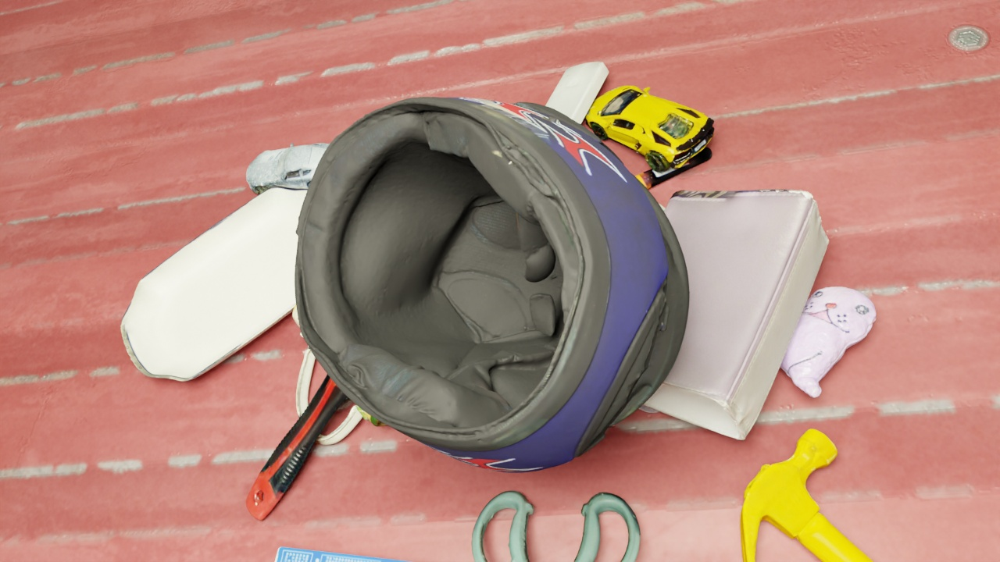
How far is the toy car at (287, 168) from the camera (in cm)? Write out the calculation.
Edge pixels: (249, 187), (328, 144)
Actual size ≈ 10.6 cm
Size in pixels = √((328 - 249)² + (187 - 144)²) = 90 px
Focal length ≈ 720 px
Depth = focal length × actual size / size in pixels = 720 × 10.6 / 90 = 84.8 cm
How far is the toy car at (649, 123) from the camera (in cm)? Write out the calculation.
Edge pixels: (597, 97), (699, 153)
Actual size ≈ 12.2 cm
Size in pixels = √((699 - 597)² + (153 - 97)²) = 116 px
Depth = focal length × actual size / size in pixels = 720 × 12.2 / 116 = 75.7 cm
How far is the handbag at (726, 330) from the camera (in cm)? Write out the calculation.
Edge pixels: (750, 190), (724, 436)
Actual size ≈ 21.4 cm
Size in pixels = √((750 - 724)² + (436 - 190)²) = 247 px
Depth = focal length × actual size / size in pixels = 720 × 21.4 / 247 = 62.4 cm
